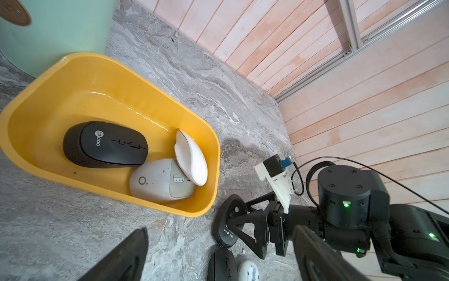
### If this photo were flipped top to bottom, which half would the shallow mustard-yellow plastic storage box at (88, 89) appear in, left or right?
left

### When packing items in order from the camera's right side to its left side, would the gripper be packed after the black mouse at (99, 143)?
no

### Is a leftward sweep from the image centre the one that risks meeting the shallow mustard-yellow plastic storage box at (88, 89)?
yes

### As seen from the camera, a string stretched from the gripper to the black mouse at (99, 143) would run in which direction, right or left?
left

